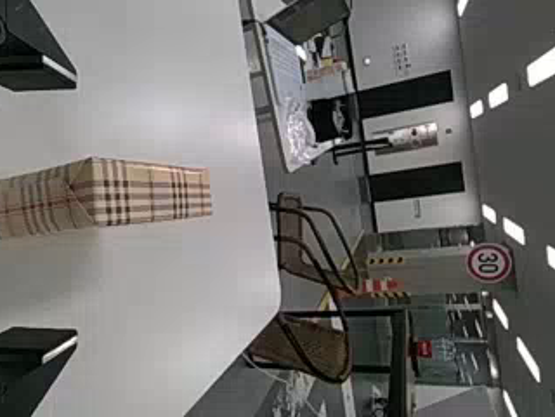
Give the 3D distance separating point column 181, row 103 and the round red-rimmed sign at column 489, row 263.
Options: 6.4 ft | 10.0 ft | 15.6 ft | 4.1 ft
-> 15.6 ft
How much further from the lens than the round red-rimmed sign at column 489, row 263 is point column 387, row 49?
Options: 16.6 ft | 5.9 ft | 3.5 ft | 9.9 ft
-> 16.6 ft
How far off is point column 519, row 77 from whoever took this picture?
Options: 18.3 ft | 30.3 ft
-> 18.3 ft
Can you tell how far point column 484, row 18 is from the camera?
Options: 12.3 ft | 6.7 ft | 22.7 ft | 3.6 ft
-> 22.7 ft
